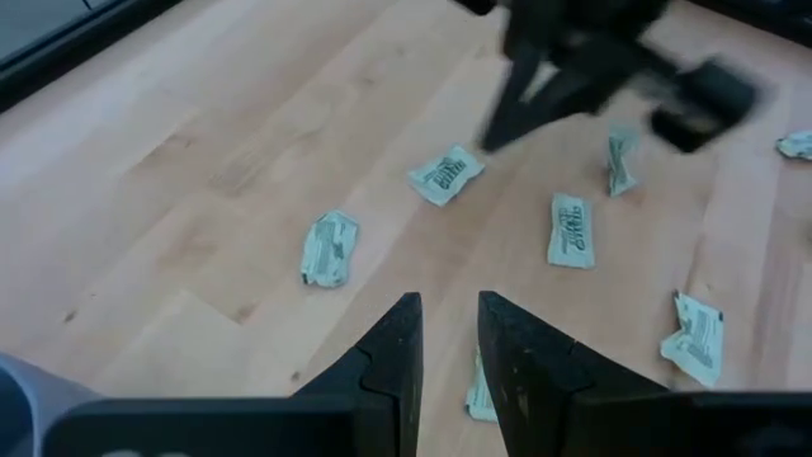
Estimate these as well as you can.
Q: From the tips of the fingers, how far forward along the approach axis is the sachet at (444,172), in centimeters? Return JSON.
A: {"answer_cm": 21.1}
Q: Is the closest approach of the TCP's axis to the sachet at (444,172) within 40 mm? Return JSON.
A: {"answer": true}
